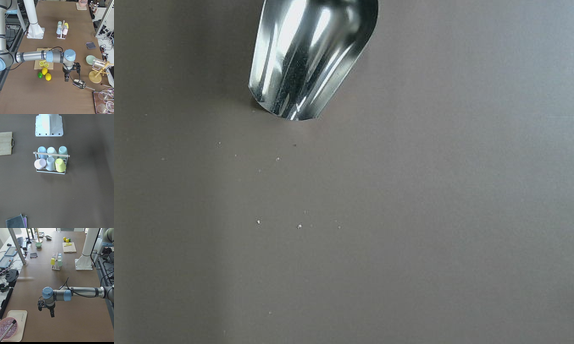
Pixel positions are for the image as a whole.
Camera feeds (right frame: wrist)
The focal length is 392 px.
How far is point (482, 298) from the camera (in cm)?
38.7
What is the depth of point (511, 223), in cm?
38.8
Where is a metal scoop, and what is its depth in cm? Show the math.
Location: (314, 43)
Endpoints: (261, 13), (368, 40)
Size in pixels = √((368 − 261)² + (40 − 13)²) = 110 px
True size ≈ 9.5 cm
Distance = focal length × true size ÷ size in pixels = 392 × 9.5 ÷ 110 = 33.9 cm
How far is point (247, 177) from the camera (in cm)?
36.9
